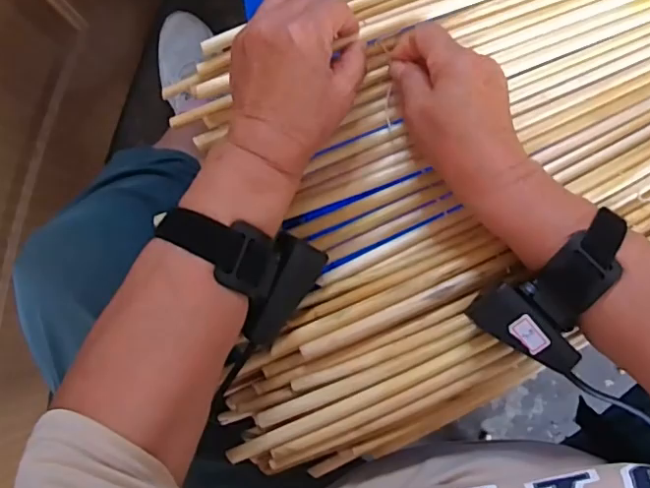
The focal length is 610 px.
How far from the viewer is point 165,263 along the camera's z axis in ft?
1.01

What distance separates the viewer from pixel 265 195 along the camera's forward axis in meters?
0.33

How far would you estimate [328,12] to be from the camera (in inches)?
13.06

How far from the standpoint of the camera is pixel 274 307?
36.7 cm

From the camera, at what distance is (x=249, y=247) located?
32.5cm

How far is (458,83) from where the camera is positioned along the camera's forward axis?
0.33 metres

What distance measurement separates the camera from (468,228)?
1.266 feet

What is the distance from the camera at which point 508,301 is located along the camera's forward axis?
13.17 inches

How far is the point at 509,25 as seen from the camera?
392 millimetres

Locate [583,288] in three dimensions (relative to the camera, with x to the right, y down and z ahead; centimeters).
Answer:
(13.9, 2.9, 31.0)
